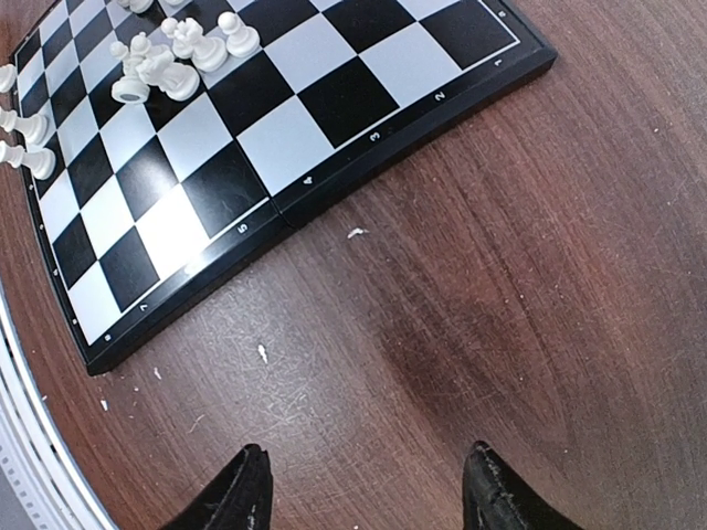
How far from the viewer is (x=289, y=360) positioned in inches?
6.38

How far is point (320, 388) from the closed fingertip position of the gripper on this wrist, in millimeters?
70

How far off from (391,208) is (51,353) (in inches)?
9.20

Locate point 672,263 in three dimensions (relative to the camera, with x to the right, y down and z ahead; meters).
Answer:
(0.153, 0.001, 0.139)

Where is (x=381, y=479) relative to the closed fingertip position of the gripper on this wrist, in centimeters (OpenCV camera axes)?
(0.9, 4.8, 6.4)

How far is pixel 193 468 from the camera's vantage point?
16.9cm

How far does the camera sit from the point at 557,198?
5.81 inches

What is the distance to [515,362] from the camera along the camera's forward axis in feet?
0.490

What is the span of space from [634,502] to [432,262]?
7.09 inches

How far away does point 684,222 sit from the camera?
5.42 inches

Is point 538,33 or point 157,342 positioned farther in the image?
point 157,342

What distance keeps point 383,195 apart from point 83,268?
0.521 feet

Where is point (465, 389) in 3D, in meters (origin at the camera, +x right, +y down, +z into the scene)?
(0.046, 0.055, 0.152)

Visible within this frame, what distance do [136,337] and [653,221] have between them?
255 mm

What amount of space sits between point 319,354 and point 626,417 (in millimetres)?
154

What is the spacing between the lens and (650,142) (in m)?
0.140

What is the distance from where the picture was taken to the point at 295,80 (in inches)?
5.77

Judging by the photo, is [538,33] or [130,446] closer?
[538,33]

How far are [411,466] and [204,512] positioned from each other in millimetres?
119

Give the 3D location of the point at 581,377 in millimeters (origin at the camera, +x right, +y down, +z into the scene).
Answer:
(101, 52, 145)

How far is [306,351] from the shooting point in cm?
16.1

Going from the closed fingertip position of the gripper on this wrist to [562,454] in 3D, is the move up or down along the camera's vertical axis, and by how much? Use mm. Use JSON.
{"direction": "down", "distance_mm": 37}

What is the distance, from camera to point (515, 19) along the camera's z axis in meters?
0.135

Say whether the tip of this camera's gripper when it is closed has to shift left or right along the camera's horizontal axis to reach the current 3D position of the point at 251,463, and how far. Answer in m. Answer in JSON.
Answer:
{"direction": "left", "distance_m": 0.028}
